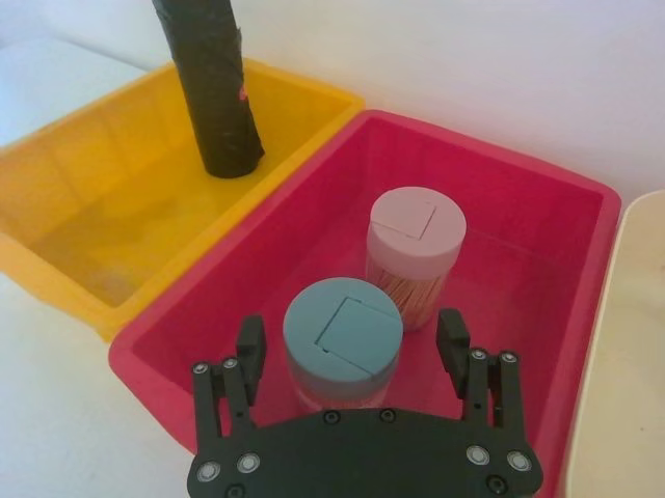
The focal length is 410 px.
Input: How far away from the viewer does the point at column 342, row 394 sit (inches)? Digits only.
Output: 6.4
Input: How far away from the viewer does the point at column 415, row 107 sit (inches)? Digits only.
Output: 13.2
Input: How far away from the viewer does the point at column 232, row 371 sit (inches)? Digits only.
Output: 5.8
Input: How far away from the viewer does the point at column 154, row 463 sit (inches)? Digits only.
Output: 8.3
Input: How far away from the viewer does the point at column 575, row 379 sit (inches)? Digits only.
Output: 6.4
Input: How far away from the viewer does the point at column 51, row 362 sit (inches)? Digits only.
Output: 9.7
